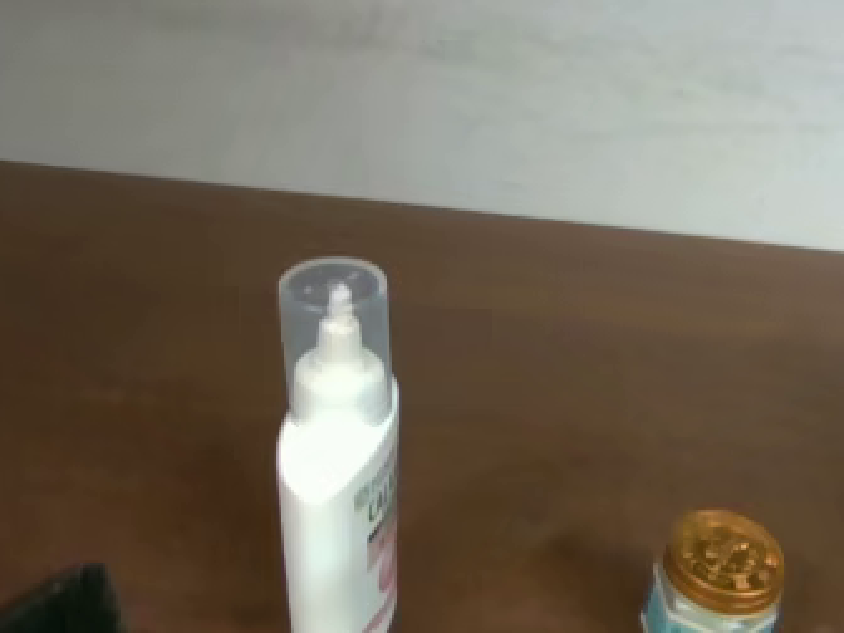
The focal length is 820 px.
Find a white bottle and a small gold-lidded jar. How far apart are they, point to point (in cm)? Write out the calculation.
White bottle: pixel (340, 428), depth ≈ 22.6 cm
Small gold-lidded jar: pixel (709, 616), depth ≈ 26.3 cm
Difference across the image ≈ 12.9 cm
Depth difference = 26.3 − 22.6 = 3.7 cm
Straight-line distance = √(difference across the image² + depth difference²) = √(12.9² + 3.7²) = 13.4 cm
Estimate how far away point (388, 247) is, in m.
0.565
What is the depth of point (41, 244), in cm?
52.1
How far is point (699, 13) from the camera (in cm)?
55.5
